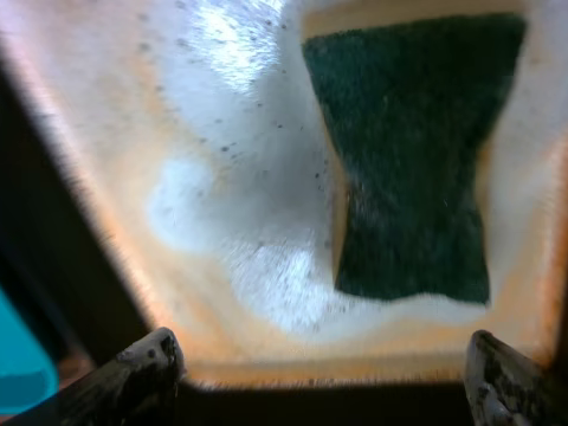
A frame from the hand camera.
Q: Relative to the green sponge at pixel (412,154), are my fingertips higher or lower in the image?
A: Lower.
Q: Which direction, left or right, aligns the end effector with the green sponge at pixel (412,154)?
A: Right.
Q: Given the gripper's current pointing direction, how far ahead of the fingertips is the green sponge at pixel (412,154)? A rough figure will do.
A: 0.04 m.
